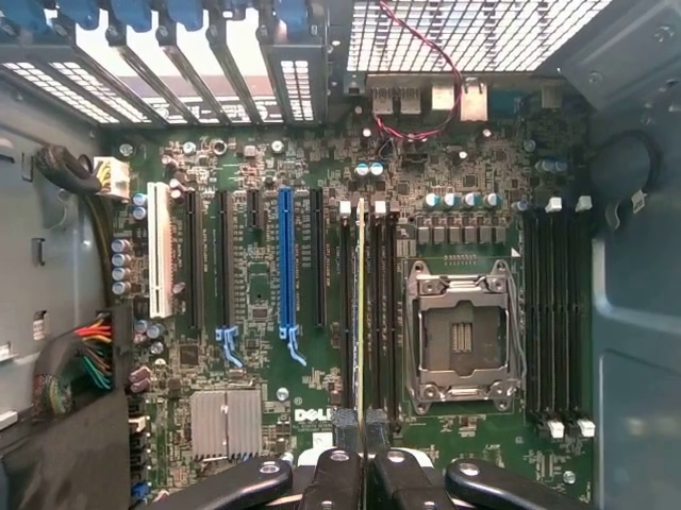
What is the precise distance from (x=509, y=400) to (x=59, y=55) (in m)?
0.32

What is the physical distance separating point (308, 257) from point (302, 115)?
3.58 inches

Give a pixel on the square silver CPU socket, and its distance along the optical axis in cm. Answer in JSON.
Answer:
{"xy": [461, 335], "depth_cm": 28.2}

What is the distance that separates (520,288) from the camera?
11.25 inches

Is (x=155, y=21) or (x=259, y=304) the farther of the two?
(x=259, y=304)

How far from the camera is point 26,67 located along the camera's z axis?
0.18 meters

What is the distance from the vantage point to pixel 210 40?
171 millimetres

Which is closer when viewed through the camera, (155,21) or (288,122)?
(155,21)

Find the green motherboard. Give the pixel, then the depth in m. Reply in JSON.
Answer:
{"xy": [261, 288], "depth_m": 0.280}

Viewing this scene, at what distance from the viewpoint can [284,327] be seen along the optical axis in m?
0.27

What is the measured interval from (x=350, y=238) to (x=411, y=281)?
0.05 metres

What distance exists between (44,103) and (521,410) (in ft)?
1.13

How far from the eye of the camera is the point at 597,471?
0.28 m

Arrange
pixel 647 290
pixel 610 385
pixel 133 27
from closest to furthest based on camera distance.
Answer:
pixel 133 27, pixel 647 290, pixel 610 385

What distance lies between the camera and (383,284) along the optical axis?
280 mm

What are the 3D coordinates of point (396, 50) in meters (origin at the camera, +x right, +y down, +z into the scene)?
(0.030, -0.110, 0.219)

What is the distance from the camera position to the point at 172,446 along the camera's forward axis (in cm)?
27.8

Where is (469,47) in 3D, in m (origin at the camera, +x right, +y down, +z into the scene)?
(0.068, -0.111, 0.216)

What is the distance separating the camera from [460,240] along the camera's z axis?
0.924 ft
